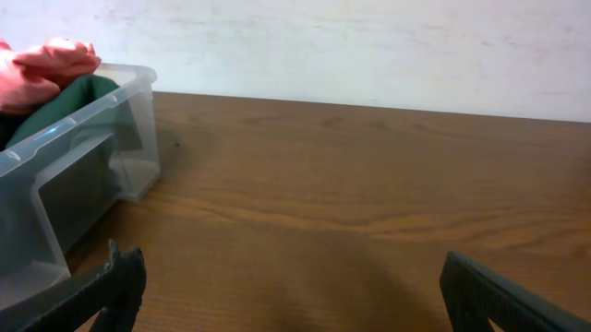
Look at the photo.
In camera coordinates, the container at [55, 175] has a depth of 0.24 m.
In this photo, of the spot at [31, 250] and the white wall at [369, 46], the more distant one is the white wall at [369, 46].
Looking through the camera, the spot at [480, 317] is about 0.08 m away.
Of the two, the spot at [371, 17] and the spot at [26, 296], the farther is the spot at [371, 17].
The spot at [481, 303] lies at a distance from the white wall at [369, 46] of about 0.55 m.
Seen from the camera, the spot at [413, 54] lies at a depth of 0.55 m.
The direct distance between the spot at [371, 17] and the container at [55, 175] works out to 0.51 m.
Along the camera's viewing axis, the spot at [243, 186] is 0.39 m out.
